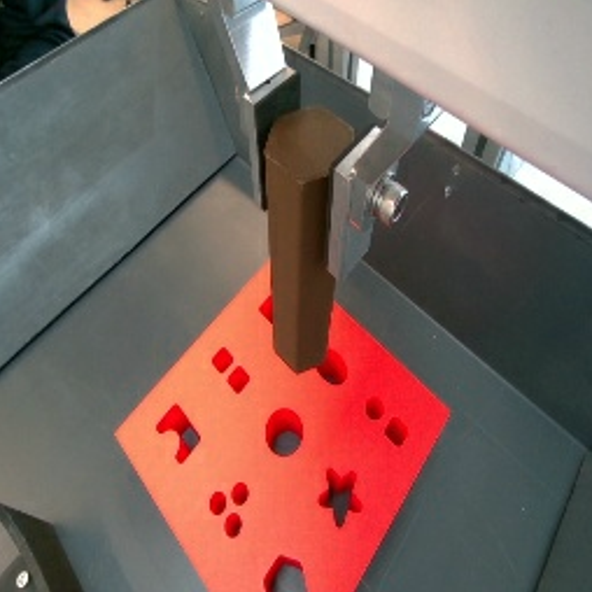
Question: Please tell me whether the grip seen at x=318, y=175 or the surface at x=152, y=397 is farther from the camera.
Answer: surface at x=152, y=397

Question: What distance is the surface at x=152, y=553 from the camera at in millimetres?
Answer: 344

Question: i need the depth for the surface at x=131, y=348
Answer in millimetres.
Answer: 442

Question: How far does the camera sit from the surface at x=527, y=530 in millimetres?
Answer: 344

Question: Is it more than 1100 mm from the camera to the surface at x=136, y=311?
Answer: no

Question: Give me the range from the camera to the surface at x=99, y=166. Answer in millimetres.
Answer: 483

